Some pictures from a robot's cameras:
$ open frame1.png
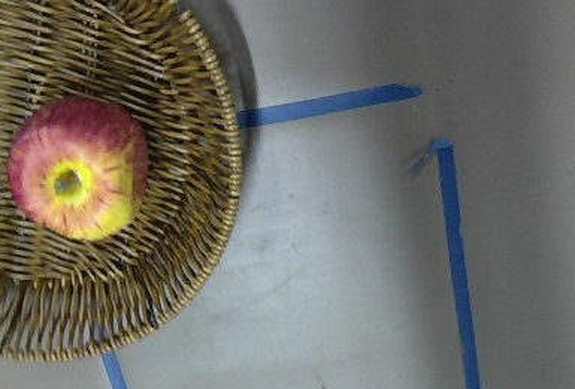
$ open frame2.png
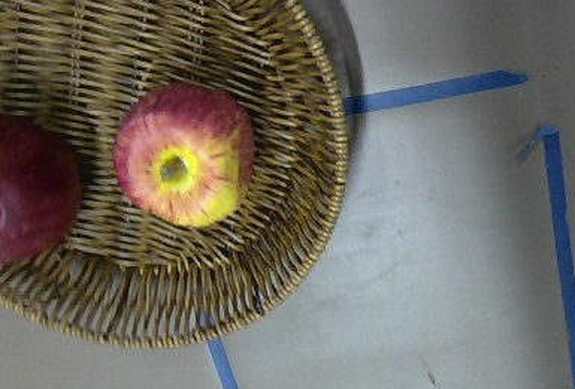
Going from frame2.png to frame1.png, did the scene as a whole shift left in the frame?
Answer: yes
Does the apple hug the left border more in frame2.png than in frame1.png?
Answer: no
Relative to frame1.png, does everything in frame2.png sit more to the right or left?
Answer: right
